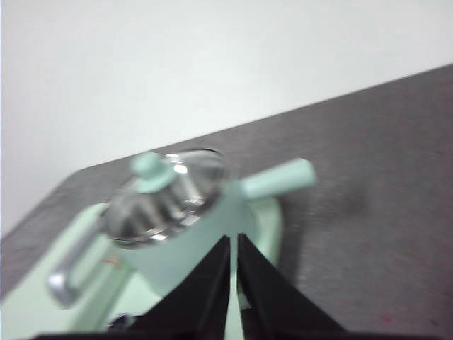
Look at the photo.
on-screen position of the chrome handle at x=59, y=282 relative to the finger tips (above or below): Below
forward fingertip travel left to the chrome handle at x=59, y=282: 17.1 cm
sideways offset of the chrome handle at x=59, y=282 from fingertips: Left: 18.5 cm
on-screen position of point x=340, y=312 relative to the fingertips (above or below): Below
